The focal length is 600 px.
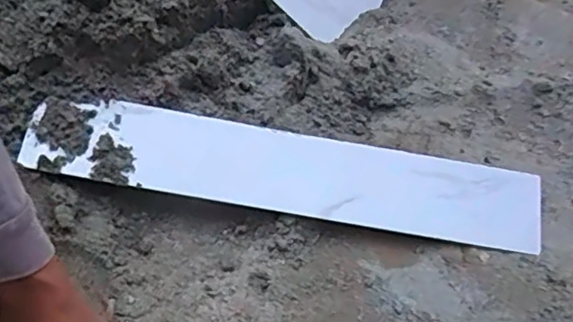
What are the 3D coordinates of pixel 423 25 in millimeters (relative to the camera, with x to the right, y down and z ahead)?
(221, -219, 961)

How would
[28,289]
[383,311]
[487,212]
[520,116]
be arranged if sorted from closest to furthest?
[28,289], [383,311], [487,212], [520,116]

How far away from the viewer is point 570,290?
2.216ft

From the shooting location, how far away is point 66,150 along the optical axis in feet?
2.214

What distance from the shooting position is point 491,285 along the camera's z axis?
67.5 centimetres

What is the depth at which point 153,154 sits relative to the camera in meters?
0.686

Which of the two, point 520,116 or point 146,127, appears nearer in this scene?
point 146,127

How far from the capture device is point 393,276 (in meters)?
0.674

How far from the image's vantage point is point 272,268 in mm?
669

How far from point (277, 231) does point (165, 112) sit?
0.195 m

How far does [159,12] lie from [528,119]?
20.46 inches

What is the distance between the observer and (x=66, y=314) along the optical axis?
1.310 feet

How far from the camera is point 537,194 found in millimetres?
728

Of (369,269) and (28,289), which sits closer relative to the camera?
(28,289)

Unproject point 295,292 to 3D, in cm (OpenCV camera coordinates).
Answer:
(1.0, 14.4, 65.4)

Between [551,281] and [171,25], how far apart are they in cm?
54.6

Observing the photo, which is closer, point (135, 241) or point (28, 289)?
point (28, 289)

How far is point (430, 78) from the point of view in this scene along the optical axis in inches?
34.40

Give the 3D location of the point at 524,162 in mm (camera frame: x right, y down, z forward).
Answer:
(320, 3, 800)

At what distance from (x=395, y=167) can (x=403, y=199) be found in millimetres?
42

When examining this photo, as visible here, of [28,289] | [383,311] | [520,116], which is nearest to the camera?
[28,289]

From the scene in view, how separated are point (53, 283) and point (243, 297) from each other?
28.4 centimetres

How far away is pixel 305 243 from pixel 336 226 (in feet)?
0.136
